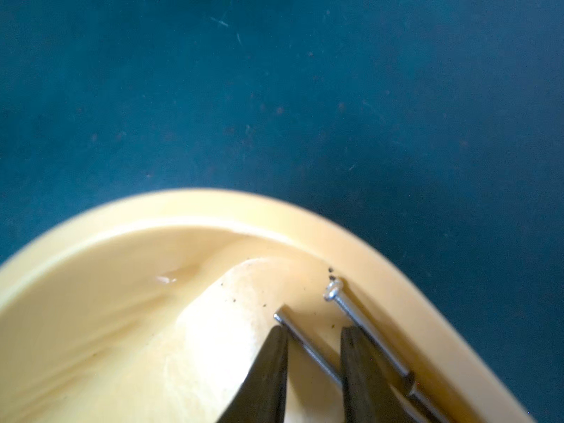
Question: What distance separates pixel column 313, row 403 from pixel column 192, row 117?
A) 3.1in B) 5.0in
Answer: B) 5.0in

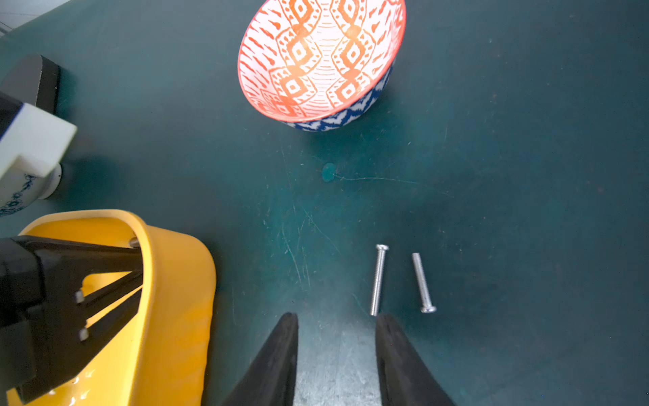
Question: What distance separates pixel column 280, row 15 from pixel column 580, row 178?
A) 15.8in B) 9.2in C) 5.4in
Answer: B) 9.2in

